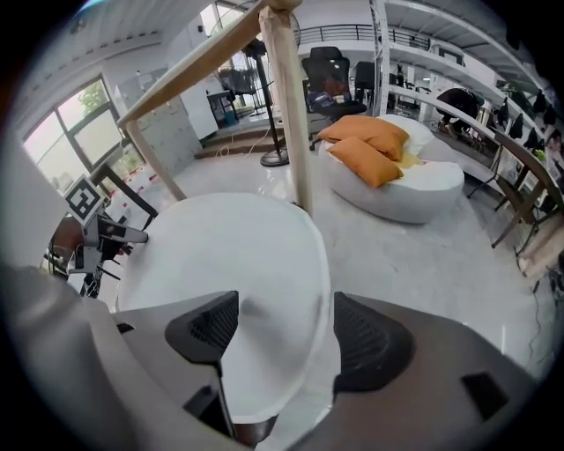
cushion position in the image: (367, 162)
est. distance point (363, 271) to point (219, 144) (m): 2.77
